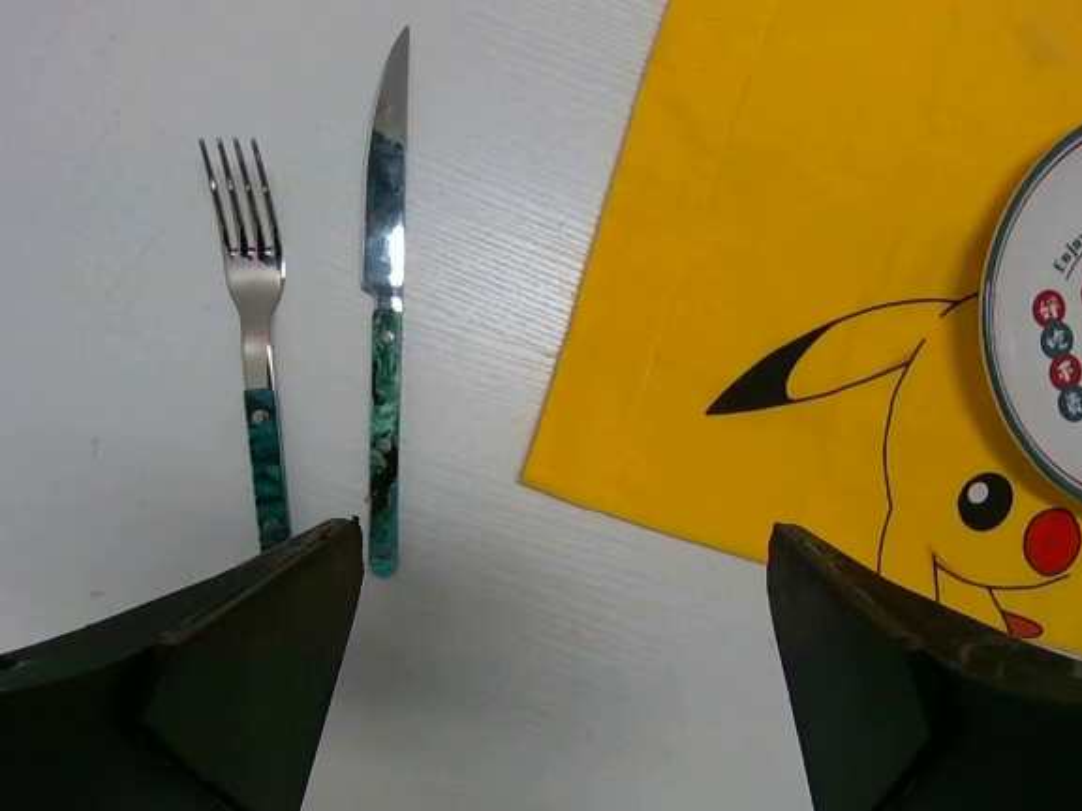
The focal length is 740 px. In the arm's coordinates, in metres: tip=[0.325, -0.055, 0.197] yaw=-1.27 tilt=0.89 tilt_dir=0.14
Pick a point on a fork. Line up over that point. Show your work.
Fork: pixel (252, 252)
Going straight down, the gripper lands at: (500, 488)
Gap right in the image ≈ -0.105 m
Gap up in the image ≈ 0.102 m
Image right, in the arm's axes = (cos(yaw), sin(yaw)) = (cos(-1.27), sin(-1.27)) = (0.296, -0.955)
Image up, in the arm's axes = (-sin(yaw), cos(yaw)) = (0.955, 0.296)
Move = gap right × image right + gap up × image up = -0.105 × (0.296, -0.955) + 0.102 × (0.955, 0.296) = (0.066, 0.130) m
Target = tip + move = (0.325, -0.055) + (0.066, 0.130) = (0.391, 0.075) m
Length of the move = √(0.066² + 0.130²) = 0.146 m
Lined up to begin with (within 0.02 m)? 0.146 ≥ 0.02, so no
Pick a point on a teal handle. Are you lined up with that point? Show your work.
Teal handle: pixel (386, 320)
Going straight down, the gripper lands at: (500, 488)
Gap right in the image ≈ -0.050 m
Gap up in the image ≈ 0.073 m
Image right, in the arm's axes = (cos(yaw), sin(yaw)) = (cos(-1.27), sin(-1.27)) = (0.296, -0.955)
Image up, in the arm's axes = (-sin(yaw), cos(yaw)) = (0.955, 0.296)
Move = gap right × image right + gap up × image up = -0.050 × (0.296, -0.955) + 0.073 × (0.955, 0.296) = (0.055, 0.069) m
Target = tip + move = (0.325, -0.055) + (0.055, 0.069) = (0.380, 0.014) m
Length of the move = √(0.055² + 0.069²) = 0.088 m
Lined up (within 0.02 m)? 0.088 ≥ 0.02, so no
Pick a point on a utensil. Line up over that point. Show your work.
Utensil: pixel (389, 122)
Going straight down, the gripper lands at: (500, 488)
Gap right in the image ≈ -0.049 m
Gap up in the image ≈ 0.157 m
Image right, in the arm's axes = (cos(yaw), sin(yaw)) = (cos(-1.27), sin(-1.27)) = (0.296, -0.955)
Image up, in the arm's axes = (-sin(yaw), cos(yaw)) = (0.955, 0.296)
Move = gap right × image right + gap up × image up = -0.049 × (0.296, -0.955) + 0.157 × (0.955, 0.296) = (0.135, 0.093) m
Target = tip + move = (0.325, -0.055) + (0.135, 0.093) = (0.460, 0.038) m
Length of the move = √(0.135² + 0.093²) = 0.164 m
Lined up to begin with (within 0.02 m)? 0.164 ≥ 0.02, so no
